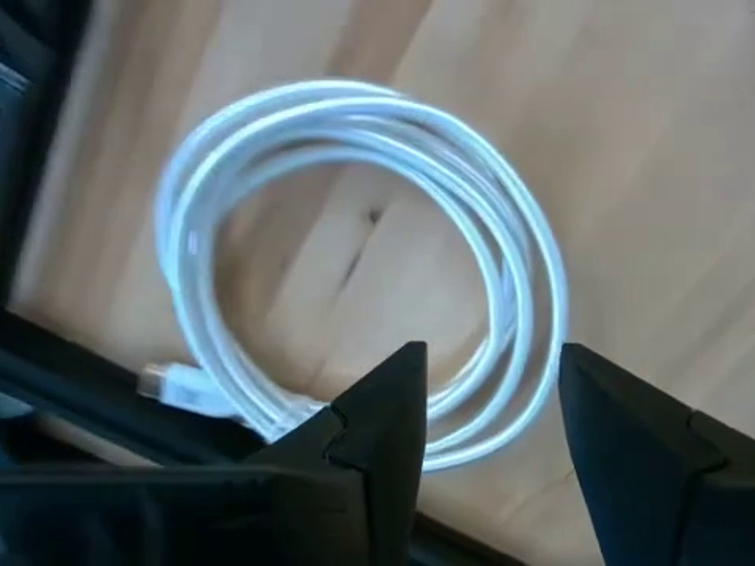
### L/R offset to the white coil @ [370, 269] from the tips?
left 1.7 in

### Is the gripper going to be short of the white coil @ [370, 269] even after moving 9 in in the direction it points?
no

